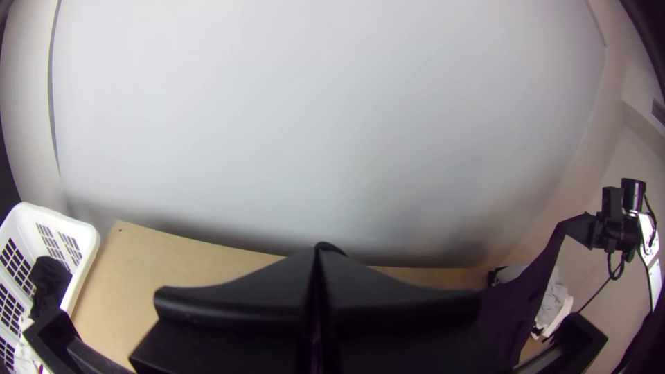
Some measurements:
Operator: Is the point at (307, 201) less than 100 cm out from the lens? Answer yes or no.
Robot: yes
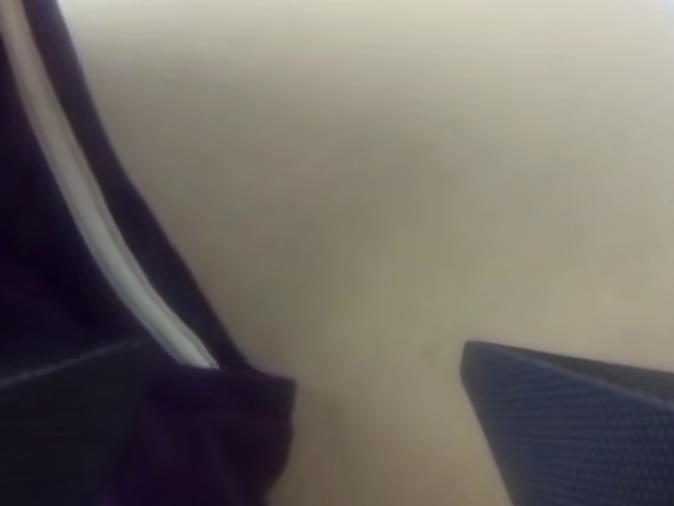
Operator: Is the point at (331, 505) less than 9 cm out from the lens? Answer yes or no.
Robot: no
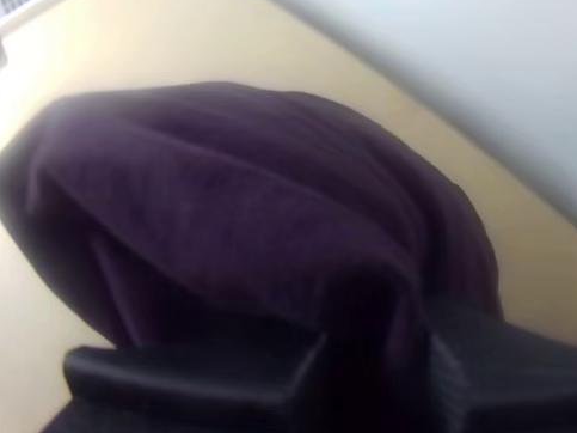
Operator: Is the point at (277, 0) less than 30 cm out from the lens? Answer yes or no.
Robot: no
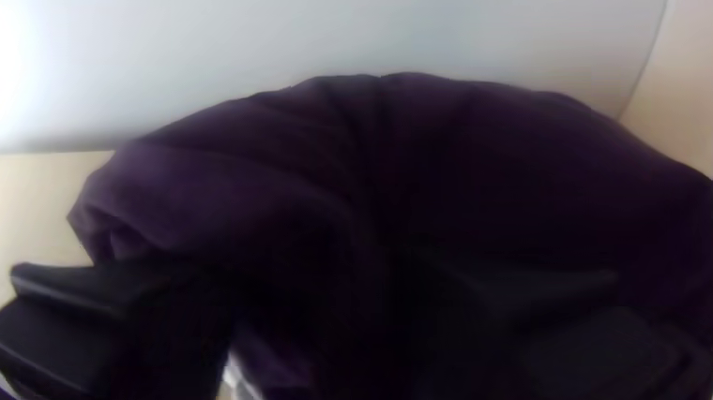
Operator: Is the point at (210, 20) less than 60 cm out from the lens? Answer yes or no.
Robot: yes
